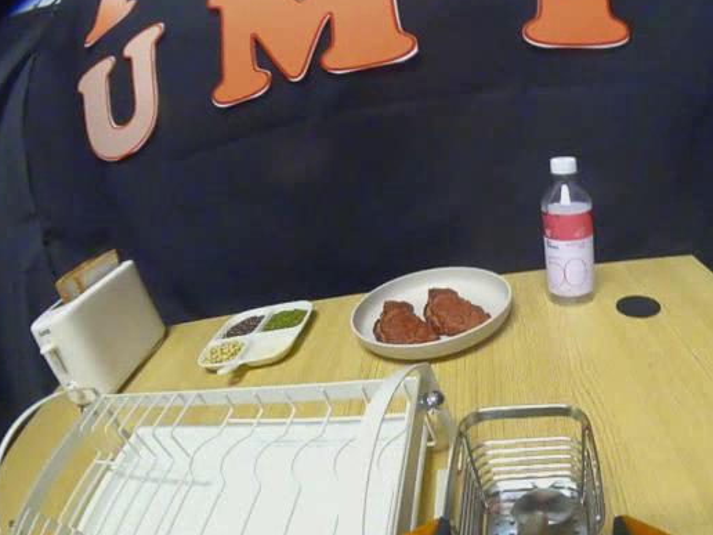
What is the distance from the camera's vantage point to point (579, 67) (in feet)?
1.657

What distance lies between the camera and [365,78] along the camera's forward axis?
0.602 m

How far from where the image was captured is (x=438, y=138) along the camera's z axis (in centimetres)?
60.8

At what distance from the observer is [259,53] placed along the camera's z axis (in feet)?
2.066

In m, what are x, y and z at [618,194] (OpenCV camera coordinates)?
(0.355, -0.133, 0.557)

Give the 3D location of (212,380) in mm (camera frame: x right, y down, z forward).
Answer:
(-184, 143, 520)

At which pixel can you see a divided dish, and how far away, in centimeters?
(256,335), 57.5 centimeters

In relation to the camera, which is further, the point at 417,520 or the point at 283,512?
the point at 283,512

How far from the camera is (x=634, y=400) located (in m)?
0.282

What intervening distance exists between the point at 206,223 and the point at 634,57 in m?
0.724

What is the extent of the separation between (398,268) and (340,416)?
37.4 cm

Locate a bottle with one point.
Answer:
[568, 232]

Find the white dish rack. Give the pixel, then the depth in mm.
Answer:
[225, 492], 308 mm

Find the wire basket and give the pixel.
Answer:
(527, 479)

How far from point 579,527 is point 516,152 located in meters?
0.540

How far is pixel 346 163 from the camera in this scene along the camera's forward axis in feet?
2.179

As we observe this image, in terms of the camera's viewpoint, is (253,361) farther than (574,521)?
Yes

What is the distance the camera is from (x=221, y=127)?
0.700 m

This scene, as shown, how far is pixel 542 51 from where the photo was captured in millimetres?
513

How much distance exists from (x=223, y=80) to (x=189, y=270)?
391 mm

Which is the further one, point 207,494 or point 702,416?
point 207,494

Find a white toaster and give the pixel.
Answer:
(97,329)
